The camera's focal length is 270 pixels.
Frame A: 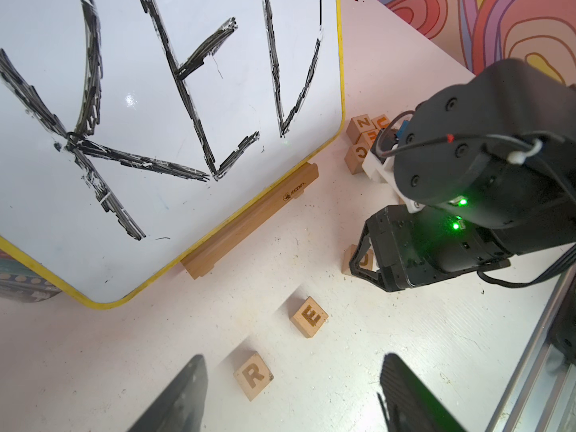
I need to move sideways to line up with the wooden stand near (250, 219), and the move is 0.05 m left.
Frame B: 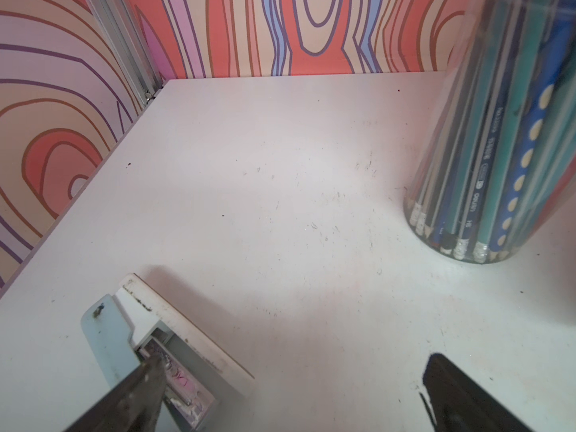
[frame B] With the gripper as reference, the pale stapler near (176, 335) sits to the left.
